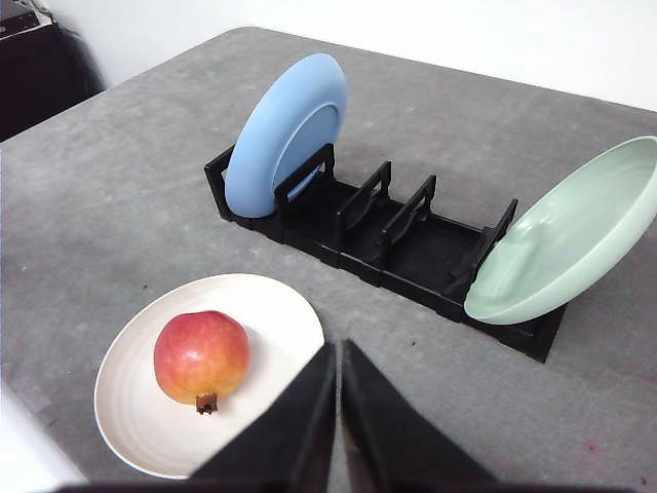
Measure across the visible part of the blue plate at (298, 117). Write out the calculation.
Real size ≈ 18.1 cm
Edge pixels: (227, 201), (340, 70)
Size in the image = √((340 − 227)² + (201 − 70)²) = 173 px
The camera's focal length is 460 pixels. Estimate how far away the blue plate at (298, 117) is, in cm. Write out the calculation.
Depth = focal length × real size / size in the image = 460 × 18.1 / 173 = 48.1 cm
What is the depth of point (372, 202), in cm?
54.2
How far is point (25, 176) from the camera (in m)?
0.692
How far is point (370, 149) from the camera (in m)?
0.667
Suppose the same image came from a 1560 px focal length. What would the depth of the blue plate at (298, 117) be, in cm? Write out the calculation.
Depth = focal length × real size / size in the image = 1560 × 18.1 / 173 = 163.2 cm
